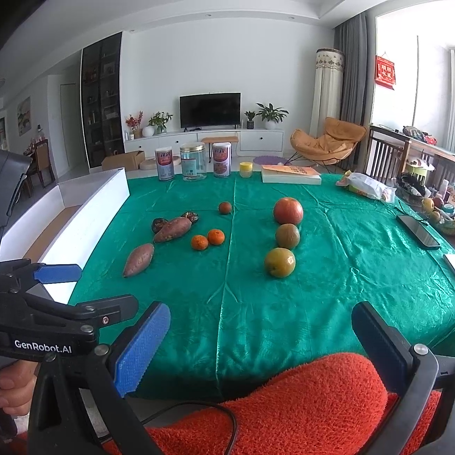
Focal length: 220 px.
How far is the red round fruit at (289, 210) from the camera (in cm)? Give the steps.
True size ≈ 6.7 cm
Opposite edges: (273, 210), (303, 211)
Size in pixels = √((303 - 273)² + (211 - 210)²) = 30 px
Distance from the camera = focal length × true size / size in pixels = 220 × 6.7 / 30 = 49.1 cm
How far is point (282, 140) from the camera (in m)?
2.782
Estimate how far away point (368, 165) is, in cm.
227.8
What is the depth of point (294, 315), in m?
0.289
